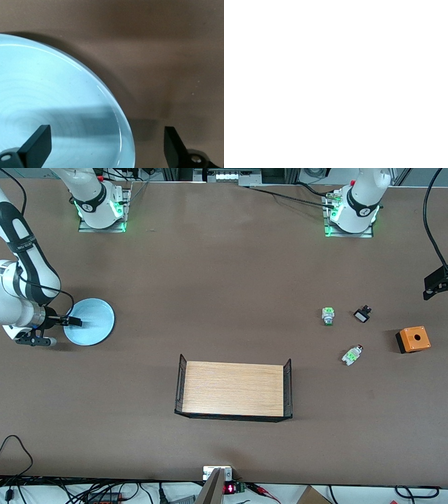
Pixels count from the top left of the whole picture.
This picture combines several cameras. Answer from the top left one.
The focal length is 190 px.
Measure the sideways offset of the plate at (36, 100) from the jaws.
Left by 5.8 centimeters
